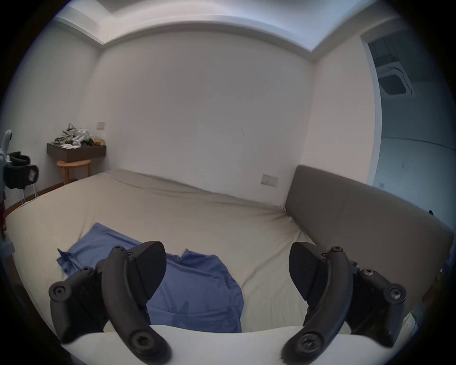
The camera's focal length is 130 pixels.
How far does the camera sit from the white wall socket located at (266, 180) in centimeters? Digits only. 134.7
